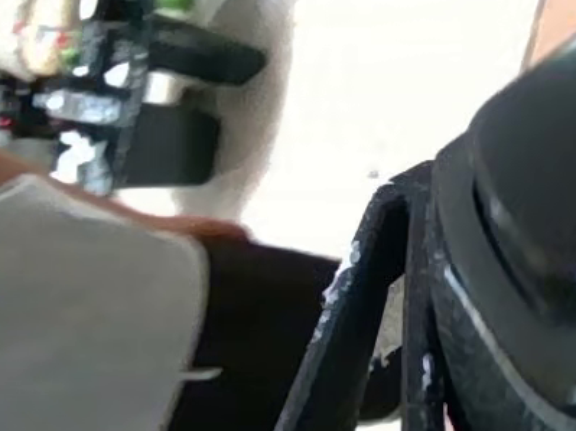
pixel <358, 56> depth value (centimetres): 230
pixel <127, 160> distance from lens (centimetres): 283
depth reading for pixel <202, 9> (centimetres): 324
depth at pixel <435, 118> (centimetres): 197
